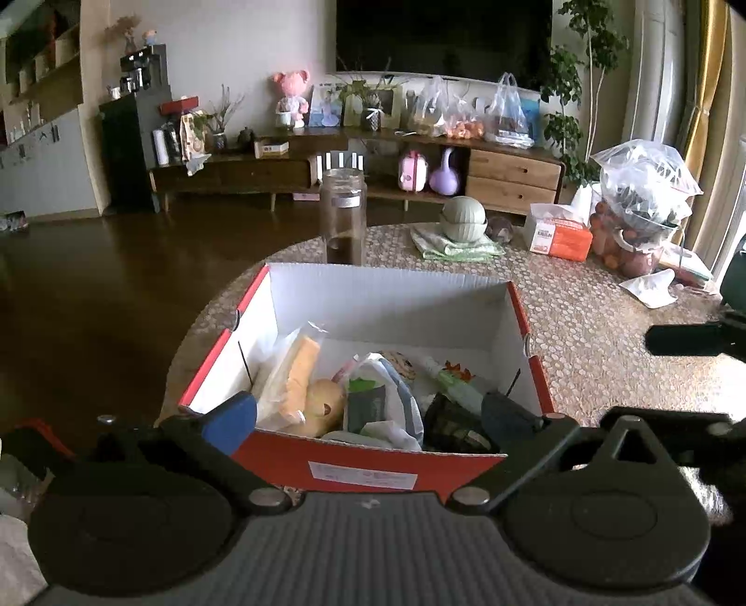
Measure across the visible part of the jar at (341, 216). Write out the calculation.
True size ≈ 6.4 cm
Opposite edges: (320, 216), (366, 216)
Apparent size = 366 − 320 = 46 px
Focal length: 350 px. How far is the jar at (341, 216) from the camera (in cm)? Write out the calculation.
Distance from the camera = focal length × true size / apparent size = 350 × 6.4 / 46 = 48.7 cm
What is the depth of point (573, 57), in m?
1.23
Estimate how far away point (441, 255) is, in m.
0.62
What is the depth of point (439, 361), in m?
0.41
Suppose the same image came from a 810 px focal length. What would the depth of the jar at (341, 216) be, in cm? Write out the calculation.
Distance from the camera = focal length × true size / apparent size = 810 × 6.4 / 46 = 112.7 cm
